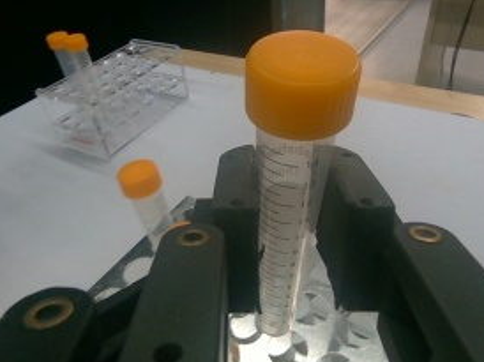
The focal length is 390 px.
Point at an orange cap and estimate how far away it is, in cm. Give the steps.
Pixel: (138, 177)
Edges: (120, 185), (158, 172)
Size in the image = √((158 − 120)² + (185 − 172)²) = 40 px
Physical size ≈ 2.0 cm
Depth = focal length × physical size / size in the image = 390 × 2.0 / 40 = 19.5 cm
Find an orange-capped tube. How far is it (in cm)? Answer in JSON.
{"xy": [302, 62], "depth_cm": 5.9}
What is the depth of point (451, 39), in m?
1.435
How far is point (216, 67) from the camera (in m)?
0.649
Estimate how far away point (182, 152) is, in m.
0.428
